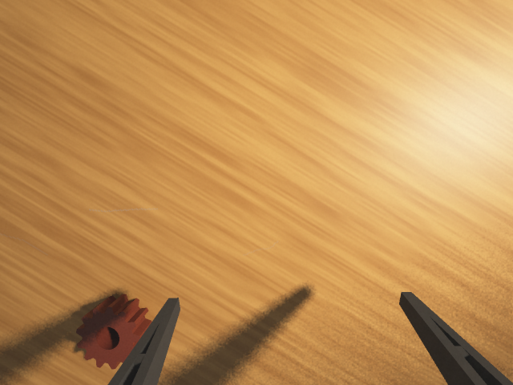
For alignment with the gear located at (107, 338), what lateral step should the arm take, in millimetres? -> left: 84 millimetres
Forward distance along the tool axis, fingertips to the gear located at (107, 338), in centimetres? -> 2.0 centimetres
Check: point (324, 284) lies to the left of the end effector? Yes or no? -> no
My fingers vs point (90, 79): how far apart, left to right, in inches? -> left: 3.6 inches
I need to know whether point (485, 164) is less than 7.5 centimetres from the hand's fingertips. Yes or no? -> no
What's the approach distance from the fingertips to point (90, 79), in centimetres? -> 6.3 centimetres
